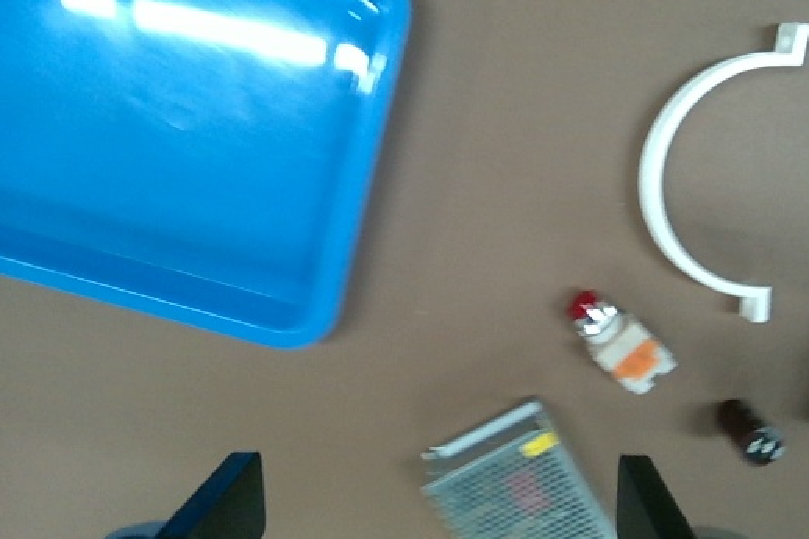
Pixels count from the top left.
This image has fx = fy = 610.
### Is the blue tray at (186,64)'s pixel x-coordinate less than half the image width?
Yes.

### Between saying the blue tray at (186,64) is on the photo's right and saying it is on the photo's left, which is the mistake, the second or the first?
The first.

